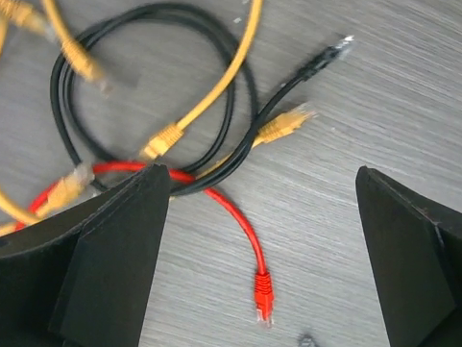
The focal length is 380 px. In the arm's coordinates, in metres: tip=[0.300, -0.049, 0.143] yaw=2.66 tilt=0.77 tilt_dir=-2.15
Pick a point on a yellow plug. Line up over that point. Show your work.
Yellow plug: at (168, 136)
Where the gripper would land: (248, 140)
Error right in the picture ≈ -0.055 m
Error up in the picture ≈ 0.003 m
Picture right, in the arm's axes = (cos(yaw), sin(yaw)) = (cos(2.66), sin(2.66)) = (-0.886, 0.463)
Picture up, in the arm's axes = (-sin(yaw), cos(yaw)) = (-0.463, -0.886)
Move = error right × picture right + error up × picture up = -0.055 × (-0.886, 0.463) + 0.003 × (-0.463, -0.886) = (0.047, -0.028) m
New position = tip + move = (0.300, -0.049) + (0.047, -0.028) = (0.347, -0.077) m
Length of the move = √(0.047² + (-0.028)²) = 0.055 m
Already lined up (within 0.02 m)? 0.055 ≥ 0.02, so no
